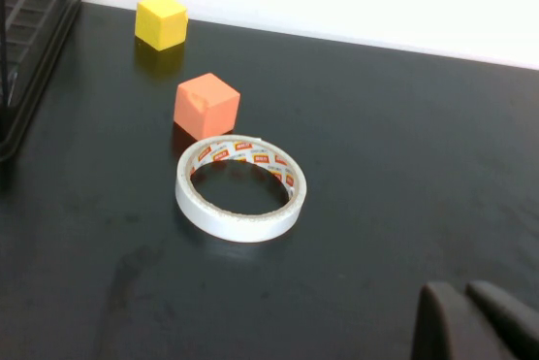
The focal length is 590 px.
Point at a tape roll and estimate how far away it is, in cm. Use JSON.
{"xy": [227, 225], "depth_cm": 39.9}
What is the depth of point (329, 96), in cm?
57.5
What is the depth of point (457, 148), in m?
0.545
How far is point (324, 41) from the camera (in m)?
0.661
